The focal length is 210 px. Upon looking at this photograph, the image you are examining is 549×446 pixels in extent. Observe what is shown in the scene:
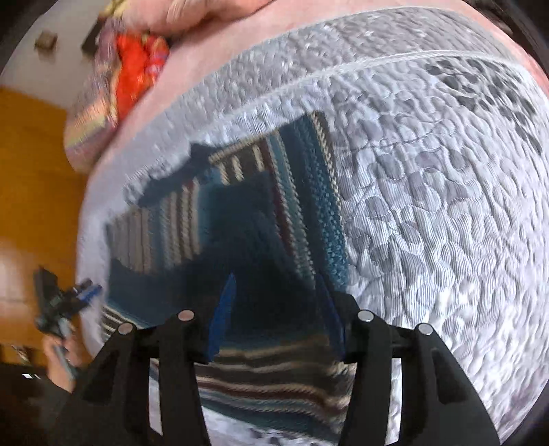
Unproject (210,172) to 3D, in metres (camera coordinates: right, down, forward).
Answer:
(-0.083, -0.067, 0.251)

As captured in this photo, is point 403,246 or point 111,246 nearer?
point 403,246

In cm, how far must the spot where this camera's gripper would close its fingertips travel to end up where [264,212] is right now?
8.3

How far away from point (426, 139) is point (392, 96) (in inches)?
2.34

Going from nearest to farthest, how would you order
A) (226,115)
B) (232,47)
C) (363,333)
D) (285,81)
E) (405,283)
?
(363,333) → (405,283) → (285,81) → (226,115) → (232,47)

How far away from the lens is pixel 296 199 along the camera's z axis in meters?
0.187

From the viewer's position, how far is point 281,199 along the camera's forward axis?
195 millimetres

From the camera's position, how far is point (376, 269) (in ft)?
0.493

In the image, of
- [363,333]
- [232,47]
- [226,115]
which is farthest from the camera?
[232,47]

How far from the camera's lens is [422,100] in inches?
5.72

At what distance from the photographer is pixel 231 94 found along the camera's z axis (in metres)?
0.277

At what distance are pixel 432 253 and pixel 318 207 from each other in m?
0.105

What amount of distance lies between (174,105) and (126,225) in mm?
284

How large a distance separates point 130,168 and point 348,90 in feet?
1.642

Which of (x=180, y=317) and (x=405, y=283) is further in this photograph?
(x=405, y=283)

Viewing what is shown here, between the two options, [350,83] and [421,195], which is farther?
[350,83]

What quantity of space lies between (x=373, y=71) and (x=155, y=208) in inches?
14.47

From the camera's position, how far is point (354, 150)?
0.174 meters

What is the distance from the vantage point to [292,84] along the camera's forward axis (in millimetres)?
222

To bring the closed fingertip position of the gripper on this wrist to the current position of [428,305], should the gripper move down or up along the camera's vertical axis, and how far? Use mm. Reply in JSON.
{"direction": "down", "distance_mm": 27}

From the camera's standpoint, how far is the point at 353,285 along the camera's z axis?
6.18 inches

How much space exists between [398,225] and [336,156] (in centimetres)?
8.3

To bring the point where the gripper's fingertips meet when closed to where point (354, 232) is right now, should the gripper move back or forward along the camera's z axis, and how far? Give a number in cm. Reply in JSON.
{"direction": "forward", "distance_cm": 3.4}

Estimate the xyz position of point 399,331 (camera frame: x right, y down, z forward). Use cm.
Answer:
(5.0, 4.3, 6.6)

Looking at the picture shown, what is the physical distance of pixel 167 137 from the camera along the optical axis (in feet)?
1.154

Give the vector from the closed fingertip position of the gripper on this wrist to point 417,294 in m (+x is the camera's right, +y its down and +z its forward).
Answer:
(0.110, 0.018, 0.002)

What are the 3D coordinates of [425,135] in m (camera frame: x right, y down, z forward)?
(0.137, -0.082, 0.143)
